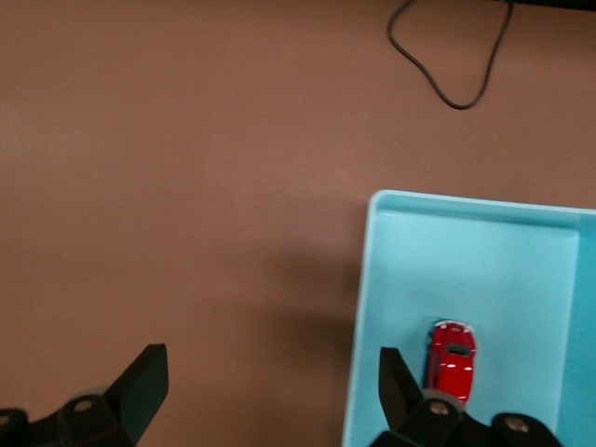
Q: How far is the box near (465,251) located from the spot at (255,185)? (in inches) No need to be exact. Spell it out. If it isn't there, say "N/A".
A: ten inches
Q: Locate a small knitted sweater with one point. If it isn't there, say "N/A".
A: N/A
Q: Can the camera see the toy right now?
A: yep
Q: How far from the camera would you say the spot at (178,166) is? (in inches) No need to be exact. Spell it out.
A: seventeen inches
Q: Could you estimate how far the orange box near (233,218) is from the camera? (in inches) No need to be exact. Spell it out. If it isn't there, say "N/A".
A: N/A
